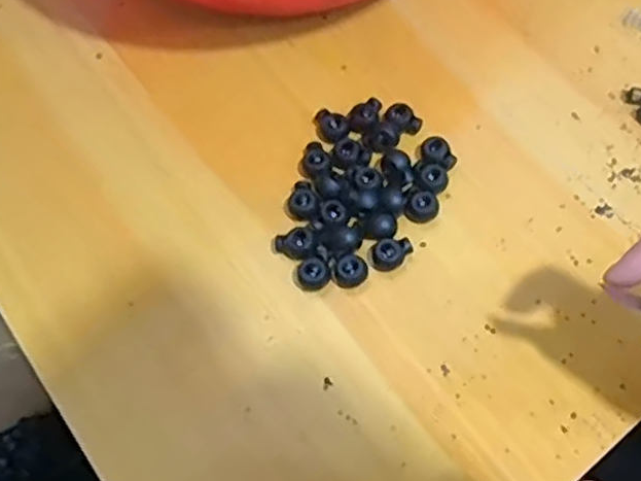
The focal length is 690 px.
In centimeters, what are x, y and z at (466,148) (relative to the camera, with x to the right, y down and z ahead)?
(9.0, -5.6, 41.1)

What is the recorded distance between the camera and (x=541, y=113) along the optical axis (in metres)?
0.417

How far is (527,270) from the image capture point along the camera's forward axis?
37.0 centimetres

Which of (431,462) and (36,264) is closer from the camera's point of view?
(431,462)

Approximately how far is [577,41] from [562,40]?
0.035 ft

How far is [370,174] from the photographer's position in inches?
15.83

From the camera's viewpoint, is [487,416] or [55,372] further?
[55,372]

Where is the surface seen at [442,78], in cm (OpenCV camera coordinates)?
(8.1, -10.4, 43.7)

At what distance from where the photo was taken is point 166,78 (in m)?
0.461

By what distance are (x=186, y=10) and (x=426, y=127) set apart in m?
0.182

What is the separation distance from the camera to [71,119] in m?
0.456

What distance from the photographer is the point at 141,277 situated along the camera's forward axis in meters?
0.404

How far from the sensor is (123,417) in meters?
0.365

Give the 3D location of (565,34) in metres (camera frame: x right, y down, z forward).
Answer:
(0.167, -0.140, 0.444)

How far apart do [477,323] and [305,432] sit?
104 mm

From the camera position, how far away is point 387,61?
44.8cm

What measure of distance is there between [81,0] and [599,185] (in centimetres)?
35.7

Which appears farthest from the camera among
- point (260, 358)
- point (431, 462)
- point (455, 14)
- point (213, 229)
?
point (455, 14)

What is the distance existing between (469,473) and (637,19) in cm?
31.9

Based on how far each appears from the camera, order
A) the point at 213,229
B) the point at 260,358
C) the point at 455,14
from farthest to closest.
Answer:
the point at 455,14 > the point at 213,229 > the point at 260,358

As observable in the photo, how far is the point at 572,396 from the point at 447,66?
22.7cm

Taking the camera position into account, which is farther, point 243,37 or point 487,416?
point 243,37

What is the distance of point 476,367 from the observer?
1.154 ft
